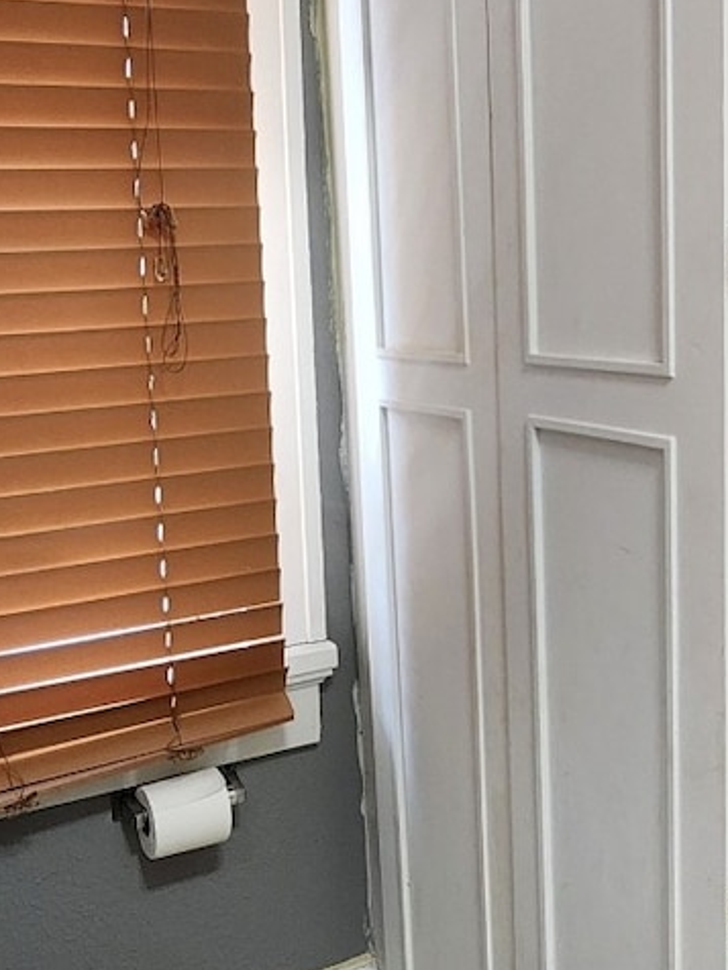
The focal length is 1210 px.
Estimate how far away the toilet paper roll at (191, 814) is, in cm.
165.6
